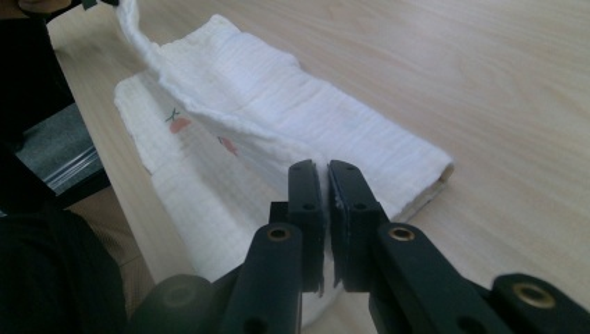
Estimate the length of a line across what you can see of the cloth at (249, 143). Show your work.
Physical size ≈ 14.8 cm
Edges: (186, 243), (298, 67)
Apparent size = sqrt((298 - 186)^2 + (243 - 67)^2) = 209 px
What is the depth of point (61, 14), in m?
0.441
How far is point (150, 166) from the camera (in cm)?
22.2
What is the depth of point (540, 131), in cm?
17.3
